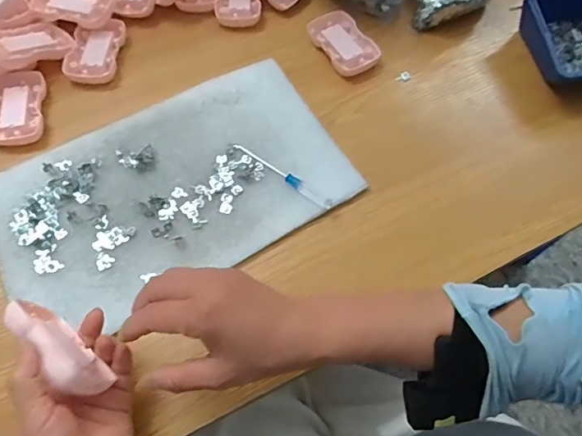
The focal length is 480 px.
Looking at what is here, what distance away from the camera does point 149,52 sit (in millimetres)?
559

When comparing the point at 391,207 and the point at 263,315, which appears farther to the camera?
the point at 391,207

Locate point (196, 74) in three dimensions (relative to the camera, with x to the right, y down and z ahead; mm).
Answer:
(-107, -165, 547)

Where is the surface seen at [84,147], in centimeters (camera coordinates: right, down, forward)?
(-20.9, -7.3, 49.2)

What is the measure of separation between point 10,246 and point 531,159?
52.2 centimetres

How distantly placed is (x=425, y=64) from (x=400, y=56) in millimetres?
30

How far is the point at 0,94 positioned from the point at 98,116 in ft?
0.332

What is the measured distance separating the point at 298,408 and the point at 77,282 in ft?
0.878

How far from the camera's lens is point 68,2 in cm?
54.5

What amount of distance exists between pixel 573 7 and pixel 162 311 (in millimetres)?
560

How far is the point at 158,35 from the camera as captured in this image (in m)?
0.568

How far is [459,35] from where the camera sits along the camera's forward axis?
56.8cm

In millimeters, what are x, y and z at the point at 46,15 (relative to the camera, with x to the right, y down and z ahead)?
(-276, -229, 548)

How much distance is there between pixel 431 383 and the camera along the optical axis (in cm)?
34.5

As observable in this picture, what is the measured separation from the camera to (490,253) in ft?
1.465

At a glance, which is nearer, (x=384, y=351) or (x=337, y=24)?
(x=384, y=351)

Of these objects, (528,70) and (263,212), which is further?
(528,70)

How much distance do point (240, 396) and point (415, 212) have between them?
23.4cm

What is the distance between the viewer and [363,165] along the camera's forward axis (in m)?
0.486

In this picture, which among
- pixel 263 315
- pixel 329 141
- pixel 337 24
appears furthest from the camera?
pixel 337 24

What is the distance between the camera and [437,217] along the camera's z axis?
46.1cm

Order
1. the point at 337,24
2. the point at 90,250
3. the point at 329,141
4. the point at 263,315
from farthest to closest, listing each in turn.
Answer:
the point at 337,24 > the point at 329,141 > the point at 90,250 > the point at 263,315

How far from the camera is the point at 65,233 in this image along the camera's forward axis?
448mm
